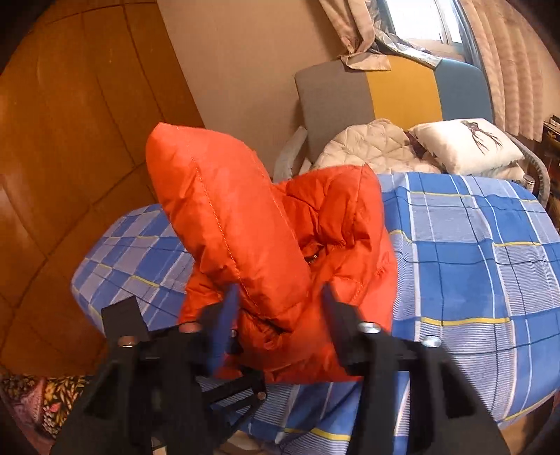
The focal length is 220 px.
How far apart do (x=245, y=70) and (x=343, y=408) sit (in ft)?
5.67

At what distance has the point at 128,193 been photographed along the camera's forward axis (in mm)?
1067

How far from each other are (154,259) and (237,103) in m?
1.38

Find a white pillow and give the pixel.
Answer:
(461, 143)

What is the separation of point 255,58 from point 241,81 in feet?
0.68

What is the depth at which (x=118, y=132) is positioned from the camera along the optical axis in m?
0.93

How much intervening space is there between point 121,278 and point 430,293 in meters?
0.73

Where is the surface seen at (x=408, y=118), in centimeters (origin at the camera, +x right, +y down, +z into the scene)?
(63.7, -57.0, 82.2)

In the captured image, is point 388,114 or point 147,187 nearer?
point 388,114

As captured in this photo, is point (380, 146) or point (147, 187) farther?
point (147, 187)

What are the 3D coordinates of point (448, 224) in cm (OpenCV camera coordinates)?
(32.6, -1.8, 32.5)

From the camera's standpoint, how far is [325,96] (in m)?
0.93

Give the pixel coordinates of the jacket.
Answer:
[244,228]

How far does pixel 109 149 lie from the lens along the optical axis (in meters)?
0.90

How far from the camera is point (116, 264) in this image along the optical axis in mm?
583

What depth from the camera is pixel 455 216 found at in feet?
1.09

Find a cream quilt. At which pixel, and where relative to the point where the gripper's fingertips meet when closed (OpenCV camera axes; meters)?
(368, 147), offset (0.373, -0.404, 0.691)

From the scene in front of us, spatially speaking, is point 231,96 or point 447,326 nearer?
point 447,326

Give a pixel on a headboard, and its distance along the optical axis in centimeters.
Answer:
[402,91], 76.4 centimeters

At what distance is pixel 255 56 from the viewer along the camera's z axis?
110.6 cm

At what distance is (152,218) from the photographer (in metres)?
0.75
